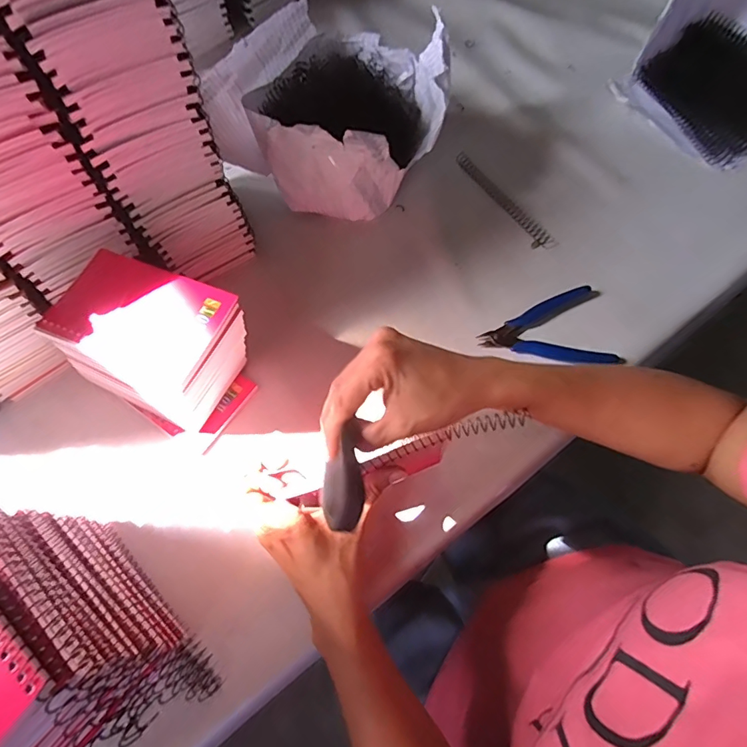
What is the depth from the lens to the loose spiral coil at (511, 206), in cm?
53.4
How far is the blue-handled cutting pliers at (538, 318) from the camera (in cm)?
45.6
